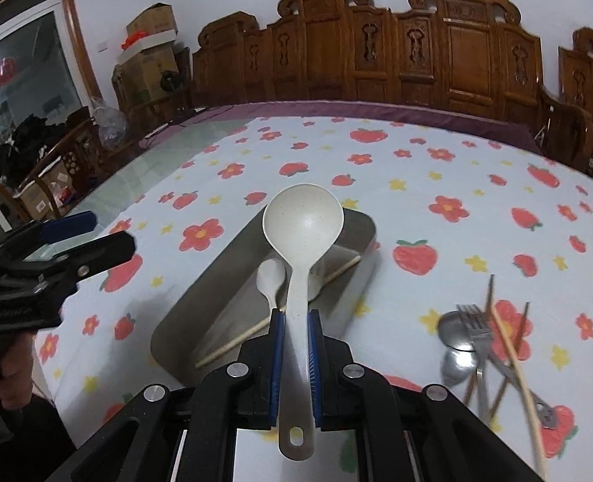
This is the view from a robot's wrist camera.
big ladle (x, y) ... [303, 237]
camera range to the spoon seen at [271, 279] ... 26 cm
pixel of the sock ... Not found
